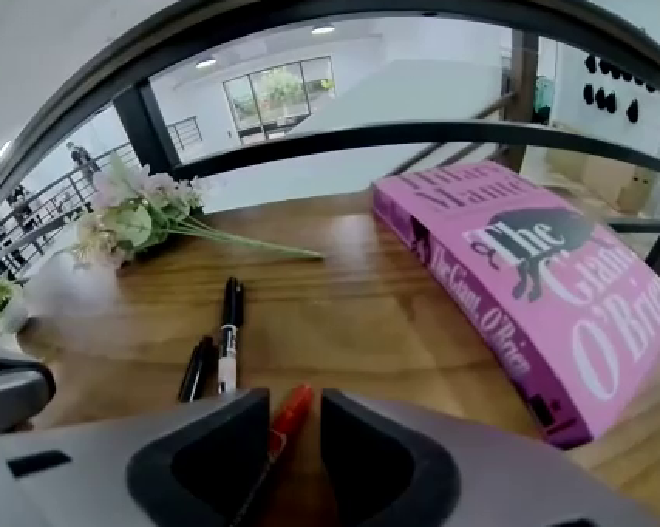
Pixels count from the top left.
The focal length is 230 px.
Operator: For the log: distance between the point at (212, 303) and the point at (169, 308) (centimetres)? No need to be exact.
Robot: 4
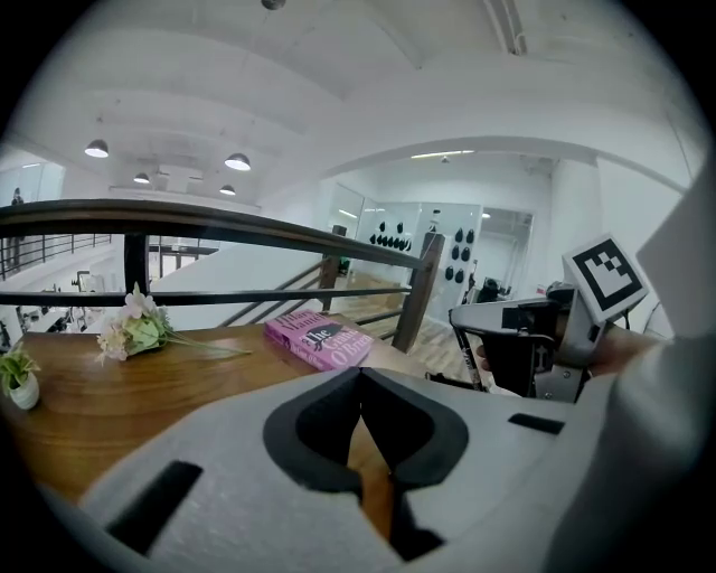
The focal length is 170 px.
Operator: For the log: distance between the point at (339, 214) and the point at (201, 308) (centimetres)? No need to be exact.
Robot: 323
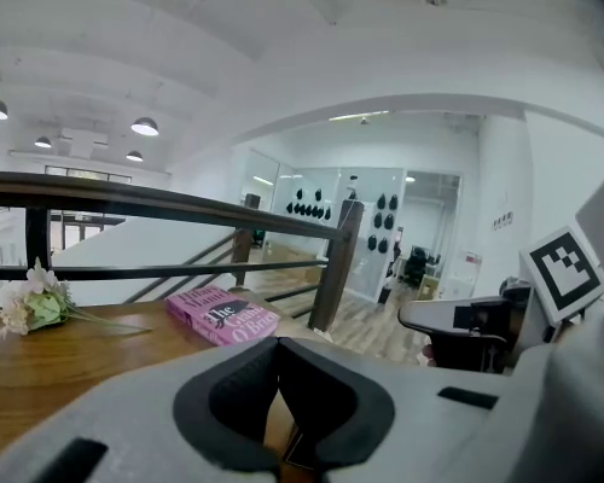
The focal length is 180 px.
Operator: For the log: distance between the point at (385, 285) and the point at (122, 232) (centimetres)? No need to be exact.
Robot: 390
